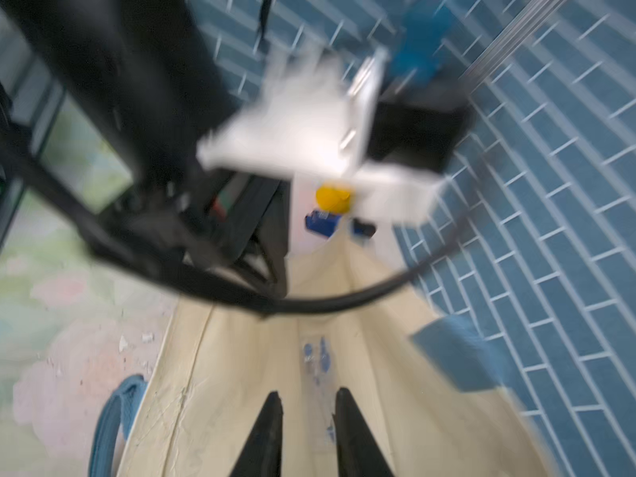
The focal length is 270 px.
> nearer the camera? point (435, 45) or point (100, 103)
Options: point (100, 103) | point (435, 45)
point (100, 103)
> Looking at this photo, is point (604, 419) or point (22, 227) farther from where the picture was taken?
Options: point (604, 419) | point (22, 227)
point (604, 419)
> I need to know: is point (517, 356) over 20 cm from the camera?
Options: No | Yes
Yes
> How far is point (547, 418) from me, looking through this camera?
Options: 72 cm | 48 cm
48 cm
> Checking: how far is point (558, 93) from my camera right now?
Options: 18 cm | 88 cm | 30 cm | 52 cm
52 cm
> Measure point (435, 45) to point (547, 418), straight line.
Options: 70 cm | 34 cm
70 cm
